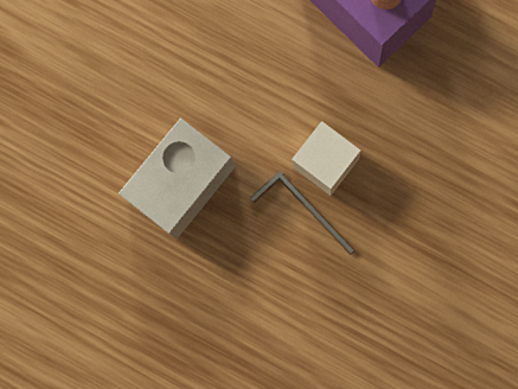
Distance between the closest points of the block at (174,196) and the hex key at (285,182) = 0.8 in
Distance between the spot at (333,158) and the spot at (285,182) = 1.7 in
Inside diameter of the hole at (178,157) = 0.8 in
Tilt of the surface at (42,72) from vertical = 90°
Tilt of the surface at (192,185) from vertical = 90°
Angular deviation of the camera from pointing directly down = 9°
